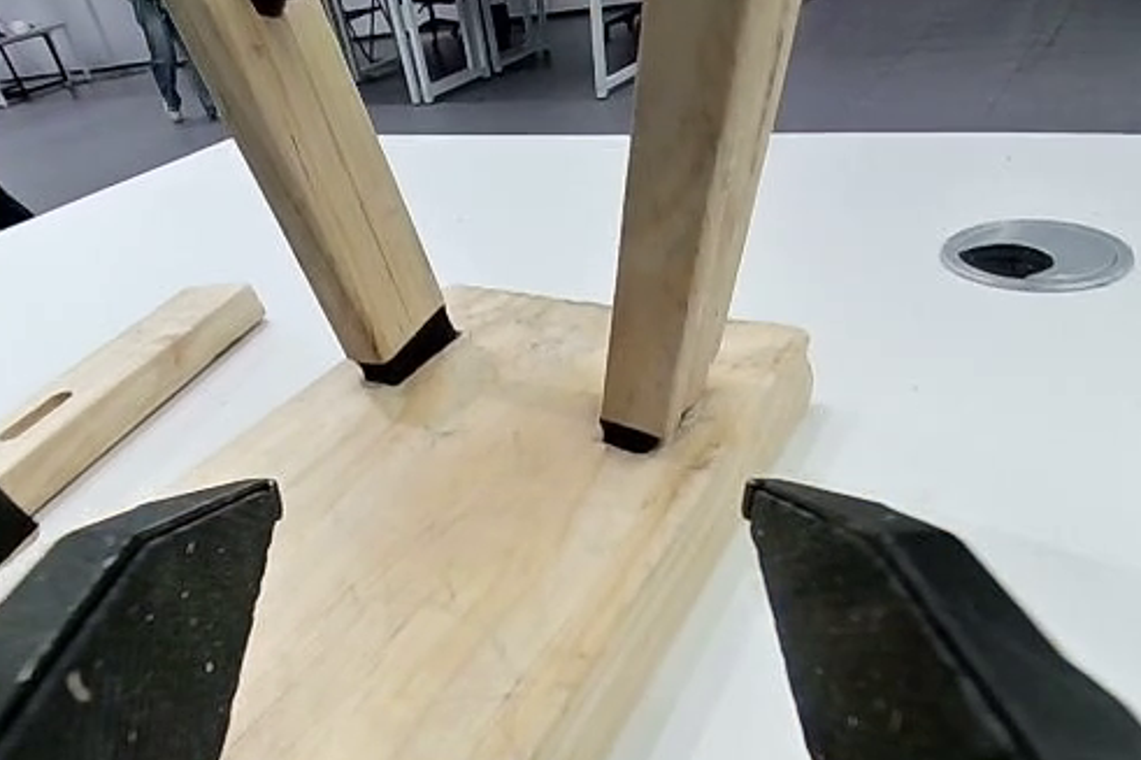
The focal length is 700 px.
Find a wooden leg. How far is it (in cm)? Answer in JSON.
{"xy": [277, 70], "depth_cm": 19.5}
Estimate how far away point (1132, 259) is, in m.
0.258
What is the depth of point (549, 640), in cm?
14.3
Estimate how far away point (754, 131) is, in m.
0.143
